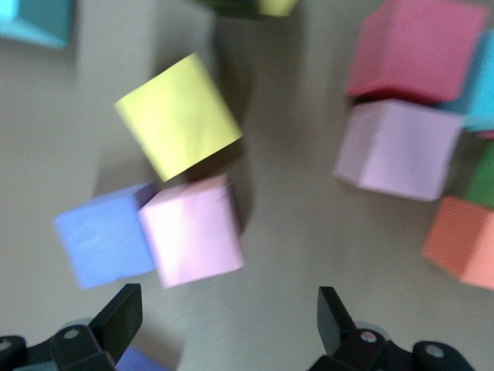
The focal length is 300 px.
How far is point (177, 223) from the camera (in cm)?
21.3
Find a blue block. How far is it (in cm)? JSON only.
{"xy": [100, 232], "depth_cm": 21.4}
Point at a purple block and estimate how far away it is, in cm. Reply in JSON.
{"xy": [134, 359], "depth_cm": 29.7}
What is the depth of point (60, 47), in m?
0.243
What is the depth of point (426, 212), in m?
0.284
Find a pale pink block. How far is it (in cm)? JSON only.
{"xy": [398, 146], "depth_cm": 21.1}
